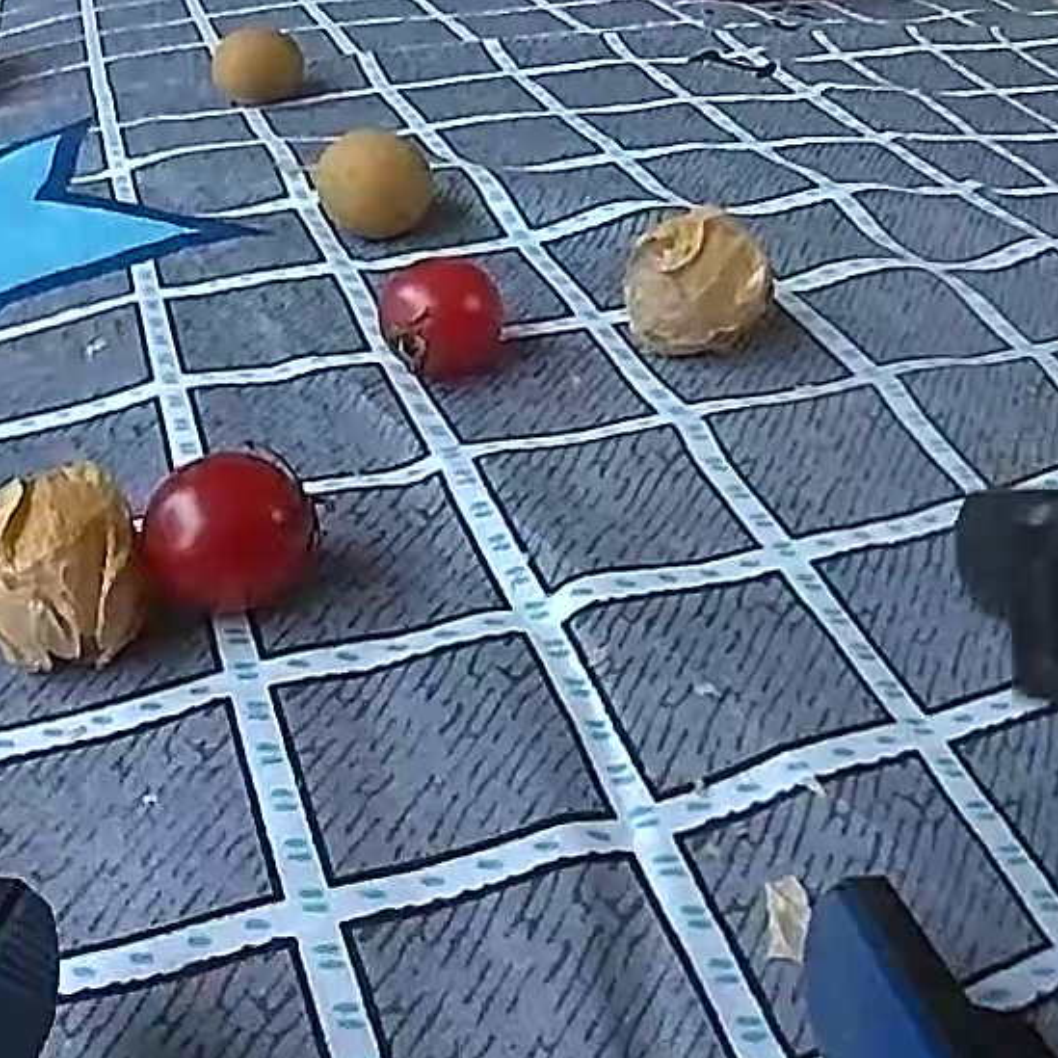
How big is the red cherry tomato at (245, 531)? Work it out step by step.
Real size ≈ 2.4 cm
Opposite edges: (139, 531), (313, 531)
Size in pixels = 313 − 139 = 174 px
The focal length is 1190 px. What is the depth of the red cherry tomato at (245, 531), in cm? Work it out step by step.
Distance = focal length × real size ÷ size in pixels = 1190 × 2.4 ÷ 174 = 16.4 cm
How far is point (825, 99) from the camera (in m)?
0.336
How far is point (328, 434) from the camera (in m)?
0.206
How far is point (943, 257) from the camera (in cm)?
25.6
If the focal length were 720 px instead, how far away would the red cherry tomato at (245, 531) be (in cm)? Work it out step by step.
Distance = focal length × real size ÷ size in pixels = 720 × 2.4 ÷ 174 = 9.9 cm
